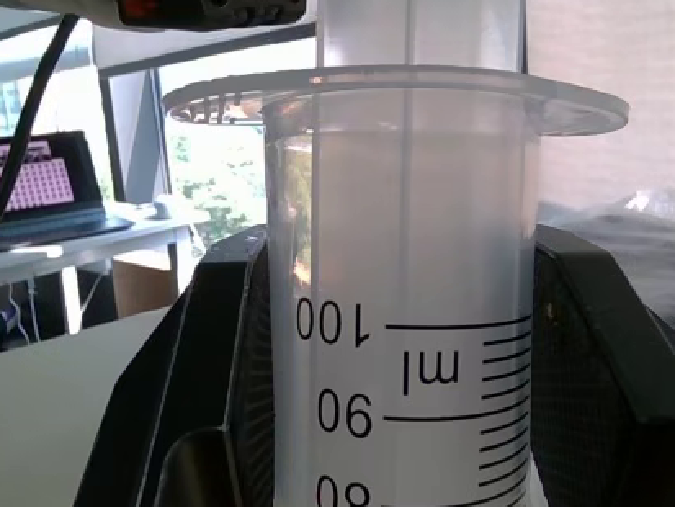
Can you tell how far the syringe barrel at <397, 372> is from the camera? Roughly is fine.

8 cm, roughly.

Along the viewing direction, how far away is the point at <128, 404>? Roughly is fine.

Approximately 6 cm.

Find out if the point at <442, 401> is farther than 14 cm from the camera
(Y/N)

N.

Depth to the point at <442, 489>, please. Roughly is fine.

Its depth is about 8 cm.

